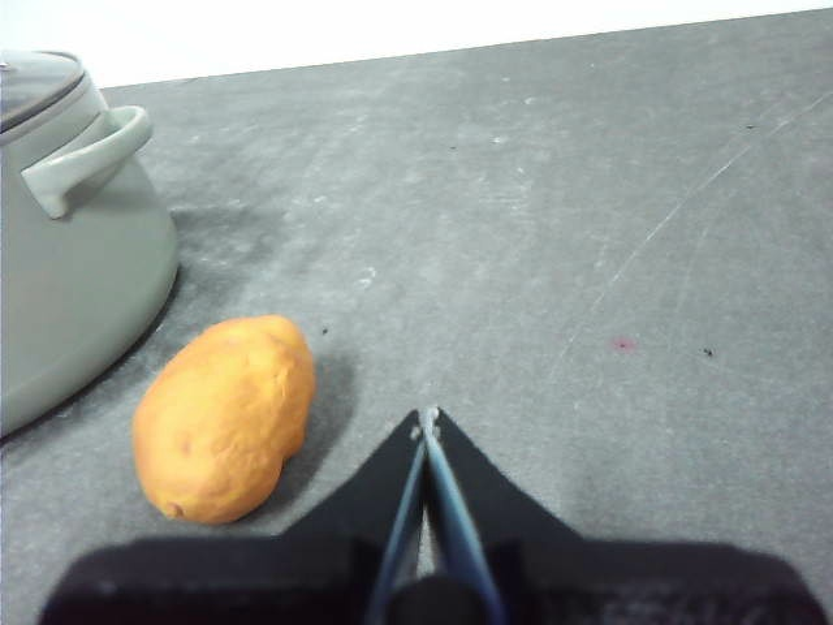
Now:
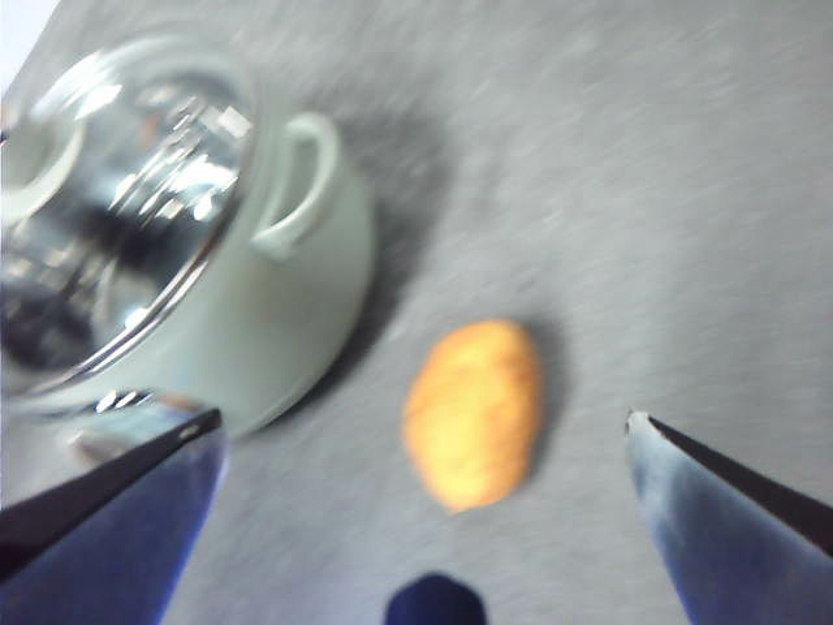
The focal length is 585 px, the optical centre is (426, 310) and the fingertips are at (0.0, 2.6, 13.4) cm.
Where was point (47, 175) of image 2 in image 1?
out of view
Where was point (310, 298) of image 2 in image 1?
[89, 279]
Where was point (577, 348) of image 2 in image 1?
[363, 379]
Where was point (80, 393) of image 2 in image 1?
out of view
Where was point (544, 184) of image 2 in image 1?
[358, 259]
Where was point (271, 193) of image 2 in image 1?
[65, 146]
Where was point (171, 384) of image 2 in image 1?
out of view
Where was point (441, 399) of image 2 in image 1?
[194, 367]
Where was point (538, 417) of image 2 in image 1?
[305, 417]
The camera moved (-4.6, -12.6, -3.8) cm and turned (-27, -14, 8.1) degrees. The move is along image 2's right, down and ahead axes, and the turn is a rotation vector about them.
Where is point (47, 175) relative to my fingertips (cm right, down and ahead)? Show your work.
Match in image 1: out of view, so can't triangulate
Estimated depth ≈ 29.1 cm
Right of the camera ≈ -18.7 cm
Down from the camera ≈ -6.7 cm
Offset = (right, down, depth) - fingertips = (-18.7, -6.7, 29.1) - (0.0, 2.6, 13.4) = (-18.7, -9.3, 15.7) cm
Between the fingers? no
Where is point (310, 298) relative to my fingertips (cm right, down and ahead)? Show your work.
Match in image 1: (89, 279)
Lens distortion: small
Without the rotation = (89, 279) rotated by (27, 14, -8.1) degrees = (211, 35)
Disparity in y = 35 - 298 = -263 px
Pixels from centre = 35 - 310 = -275 px
Depth = (focal length * move down - pixels from centre * move ahead) / disparity = (585 * (-12.6) - (-275) * (-3.8)) / (-263) = (-7371 - 1045) / (-263) = -8416 / (-263) = 32.0 cm
Right of the camera = (x - centre x) * depth / focal length = (310 - 426) * 32.0 / 585 = -6.3 cm
Down from the camera = (y - centre y) * depth / focal length = (298 - 310) * 32.0 / 585 = -0.7 cm
Offset = (right, down, depth) - fingertips = (-6.3, -0.7, 32.0) - (0.0, 2.6, 13.4) = (-6.3, -3.3, 18.6) cm
Between the fingers? no
